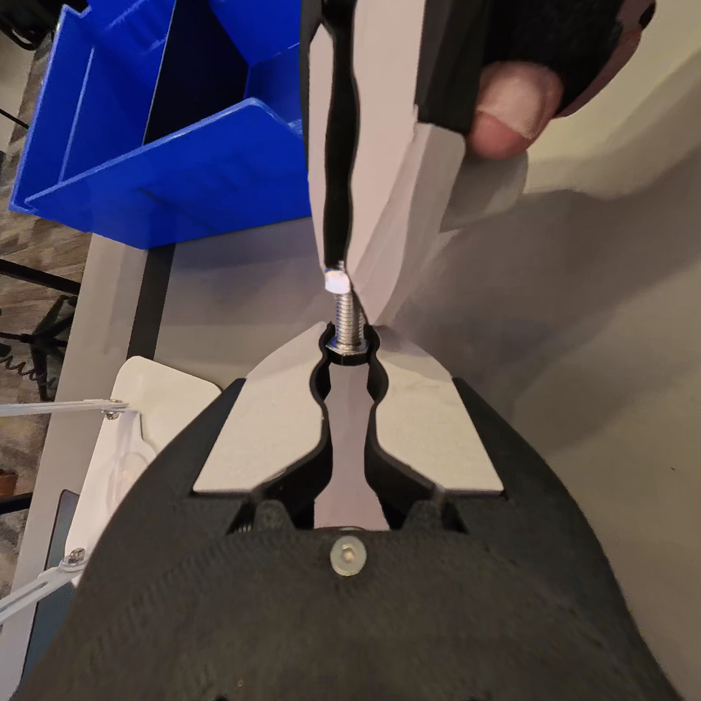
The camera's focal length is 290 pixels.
Query: So how far away from us is pixel <629, 41> in this picture?
Result: 8.8 cm
Query: How far does the camera sit from pixel <394, 467>?
Result: 6.7 cm
Query: Distance from camera: which is greater, pixel <579, 387> or pixel <187, 451>?
Result: pixel <579, 387>
Query: What's the distance to pixel <27, 275> from the camera position?
Result: 134.7 cm
Query: Distance, pixel <579, 387> to pixel <187, 451>?
Result: 17.2 cm
Query: Which of pixel <480, 540> or pixel <84, 486> is the shorter distance from the camera?
Result: pixel <480, 540>
